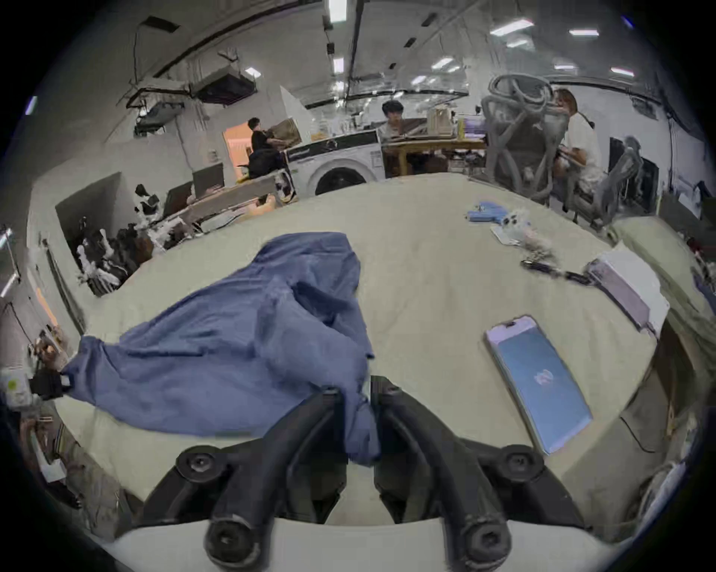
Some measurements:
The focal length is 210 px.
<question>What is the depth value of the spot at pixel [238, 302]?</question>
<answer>about 0.311 meters</answer>
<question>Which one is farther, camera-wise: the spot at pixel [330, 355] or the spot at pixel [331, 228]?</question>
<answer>the spot at pixel [331, 228]</answer>
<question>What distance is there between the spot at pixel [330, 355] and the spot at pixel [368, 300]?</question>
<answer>about 0.150 meters</answer>
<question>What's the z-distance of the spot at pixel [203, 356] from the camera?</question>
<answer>about 0.189 meters</answer>
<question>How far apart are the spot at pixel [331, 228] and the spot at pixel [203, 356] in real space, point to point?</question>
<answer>about 0.429 meters</answer>
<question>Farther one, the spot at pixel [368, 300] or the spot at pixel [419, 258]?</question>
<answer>the spot at pixel [419, 258]</answer>
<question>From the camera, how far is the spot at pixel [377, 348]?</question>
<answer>about 0.225 meters</answer>
